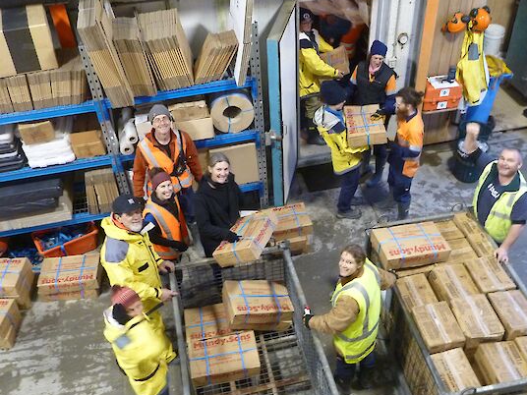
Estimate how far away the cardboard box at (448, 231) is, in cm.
541.8
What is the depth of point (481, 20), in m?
6.828
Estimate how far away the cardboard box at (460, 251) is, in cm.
521.1
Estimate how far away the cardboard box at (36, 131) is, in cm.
559.4
